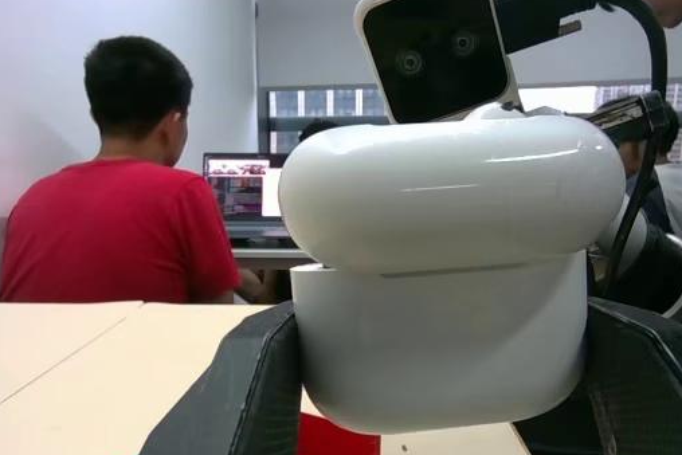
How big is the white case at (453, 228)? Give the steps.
Actual size ≈ 5.0 cm
Opposite edges: (447, 122), (465, 425)
Size in pixels = √((465 - 447)² + (425 - 122)²) = 304 px
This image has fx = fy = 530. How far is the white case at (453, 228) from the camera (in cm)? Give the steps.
Distance from the camera = focal length × actual size / size in pixels = 530 × 5.0 / 304 = 8.7 cm
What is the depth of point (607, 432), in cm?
8.5
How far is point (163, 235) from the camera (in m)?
0.893
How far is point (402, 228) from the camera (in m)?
0.077
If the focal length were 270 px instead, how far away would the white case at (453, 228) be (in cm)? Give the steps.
Distance from the camera = focal length × actual size / size in pixels = 270 × 5.0 / 304 = 4.4 cm
